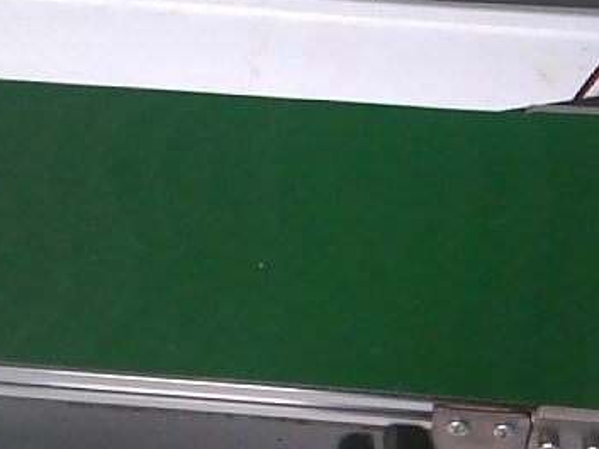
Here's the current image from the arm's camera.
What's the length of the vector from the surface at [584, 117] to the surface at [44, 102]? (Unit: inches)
9.4

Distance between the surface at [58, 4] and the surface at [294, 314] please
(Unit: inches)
13.7

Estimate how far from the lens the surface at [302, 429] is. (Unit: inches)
12.2

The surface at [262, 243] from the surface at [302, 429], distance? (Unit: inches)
2.9

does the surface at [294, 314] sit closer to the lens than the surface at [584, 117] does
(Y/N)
Y

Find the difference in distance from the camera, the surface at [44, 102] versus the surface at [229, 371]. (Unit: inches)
3.9

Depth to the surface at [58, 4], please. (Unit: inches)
22.3

